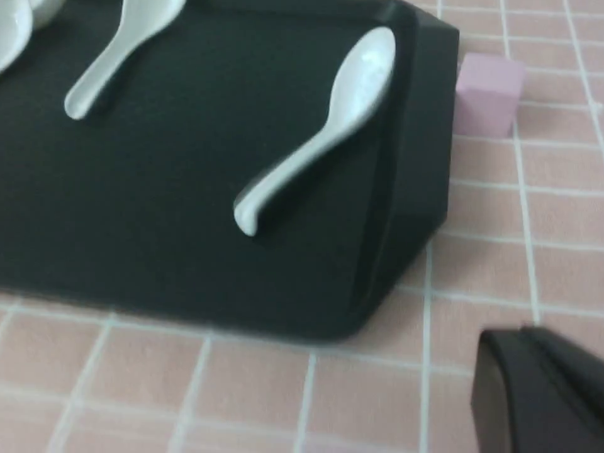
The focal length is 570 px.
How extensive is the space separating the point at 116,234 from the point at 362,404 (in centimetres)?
16.3

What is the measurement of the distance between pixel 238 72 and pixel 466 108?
6.42 inches

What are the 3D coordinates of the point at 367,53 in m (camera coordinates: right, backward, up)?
(0.043, -0.375, 0.112)

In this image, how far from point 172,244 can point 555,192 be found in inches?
8.36

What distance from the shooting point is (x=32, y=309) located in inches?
11.24

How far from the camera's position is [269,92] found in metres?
0.39

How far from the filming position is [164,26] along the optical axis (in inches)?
17.03

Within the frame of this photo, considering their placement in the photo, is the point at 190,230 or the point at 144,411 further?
the point at 190,230

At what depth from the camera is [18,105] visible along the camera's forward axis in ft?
1.28

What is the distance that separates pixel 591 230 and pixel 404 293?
0.11m

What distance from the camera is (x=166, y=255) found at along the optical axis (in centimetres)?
30.1

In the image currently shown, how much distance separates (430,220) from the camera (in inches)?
10.61

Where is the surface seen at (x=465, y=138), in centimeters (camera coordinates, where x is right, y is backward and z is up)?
(10.0, -35.3, 5.4)

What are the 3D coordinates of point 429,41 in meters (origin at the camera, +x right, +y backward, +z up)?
(0.081, -0.370, 0.118)

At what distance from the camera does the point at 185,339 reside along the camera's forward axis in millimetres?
268

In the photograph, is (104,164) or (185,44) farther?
(185,44)

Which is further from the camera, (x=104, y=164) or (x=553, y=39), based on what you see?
(x=553, y=39)

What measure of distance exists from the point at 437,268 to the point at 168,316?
13.6 cm

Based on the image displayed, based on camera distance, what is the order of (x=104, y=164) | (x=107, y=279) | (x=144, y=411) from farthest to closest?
1. (x=104, y=164)
2. (x=107, y=279)
3. (x=144, y=411)

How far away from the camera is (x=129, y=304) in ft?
0.92

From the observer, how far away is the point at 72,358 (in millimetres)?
264

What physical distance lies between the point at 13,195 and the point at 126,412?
0.17 m

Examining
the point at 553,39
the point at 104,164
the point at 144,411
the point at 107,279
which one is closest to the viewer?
the point at 144,411
